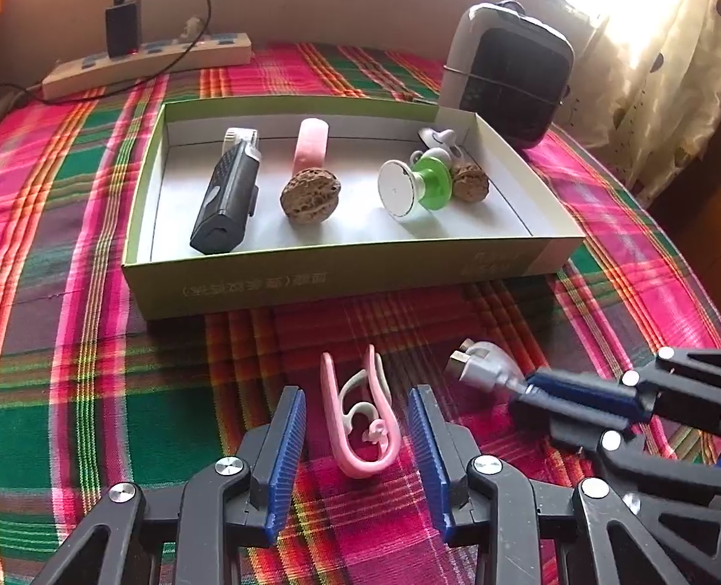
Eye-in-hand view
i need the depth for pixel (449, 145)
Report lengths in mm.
About 243 millimetres
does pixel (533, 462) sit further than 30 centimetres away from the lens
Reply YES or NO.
NO
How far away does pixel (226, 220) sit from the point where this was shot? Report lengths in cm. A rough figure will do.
About 15 centimetres
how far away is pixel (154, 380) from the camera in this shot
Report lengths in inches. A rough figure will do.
About 5 inches
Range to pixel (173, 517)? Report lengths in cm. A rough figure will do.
About 6 centimetres
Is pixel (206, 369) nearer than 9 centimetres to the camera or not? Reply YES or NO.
NO
